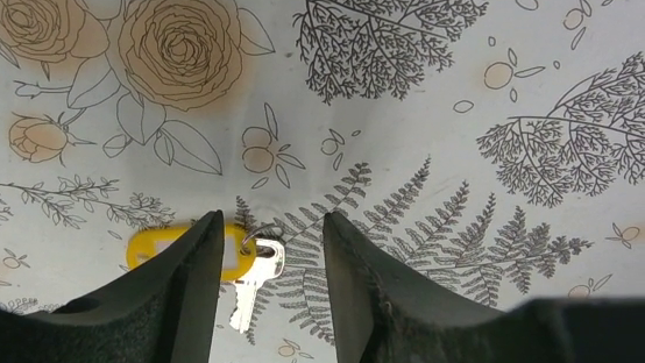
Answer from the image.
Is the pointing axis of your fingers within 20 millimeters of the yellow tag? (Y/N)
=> N
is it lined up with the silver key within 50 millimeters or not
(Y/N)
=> Y
